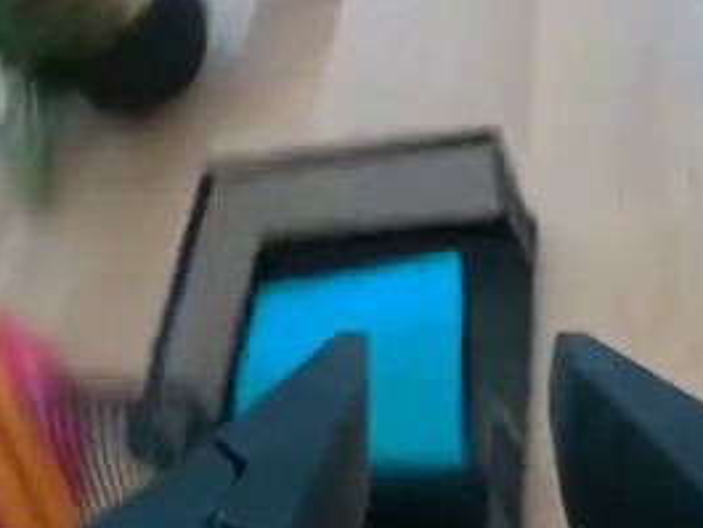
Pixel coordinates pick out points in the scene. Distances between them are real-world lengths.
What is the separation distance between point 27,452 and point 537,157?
0.653ft

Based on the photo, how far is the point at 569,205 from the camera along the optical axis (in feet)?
0.973

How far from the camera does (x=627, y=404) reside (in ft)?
0.272

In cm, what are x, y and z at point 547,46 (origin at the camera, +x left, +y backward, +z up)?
(-7.9, -34.0, 8.8)

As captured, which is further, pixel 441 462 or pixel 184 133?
pixel 184 133

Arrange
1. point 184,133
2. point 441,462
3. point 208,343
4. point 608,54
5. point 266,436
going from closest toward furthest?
1. point 266,436
2. point 441,462
3. point 208,343
4. point 608,54
5. point 184,133

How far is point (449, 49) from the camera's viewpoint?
1.180ft

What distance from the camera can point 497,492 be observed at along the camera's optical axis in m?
0.232

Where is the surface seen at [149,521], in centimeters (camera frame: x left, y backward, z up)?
(1.4, -6.2, -1.8)

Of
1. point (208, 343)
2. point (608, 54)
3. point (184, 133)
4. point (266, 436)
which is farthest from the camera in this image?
point (184, 133)

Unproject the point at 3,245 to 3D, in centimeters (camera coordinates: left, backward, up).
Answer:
(15.6, -39.2, 0.9)

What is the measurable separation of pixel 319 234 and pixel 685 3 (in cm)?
16.9

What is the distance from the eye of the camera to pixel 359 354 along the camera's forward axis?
0.326 ft

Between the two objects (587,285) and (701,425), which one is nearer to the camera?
(701,425)

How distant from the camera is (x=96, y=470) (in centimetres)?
29.5

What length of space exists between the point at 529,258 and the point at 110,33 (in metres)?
0.195

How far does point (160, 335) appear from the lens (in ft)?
0.880

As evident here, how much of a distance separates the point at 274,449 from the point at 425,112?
28.4cm

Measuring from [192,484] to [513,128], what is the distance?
0.276m

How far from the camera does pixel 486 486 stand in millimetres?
244

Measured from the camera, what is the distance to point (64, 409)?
0.315m

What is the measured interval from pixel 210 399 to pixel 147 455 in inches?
1.76

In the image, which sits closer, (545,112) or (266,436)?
(266,436)
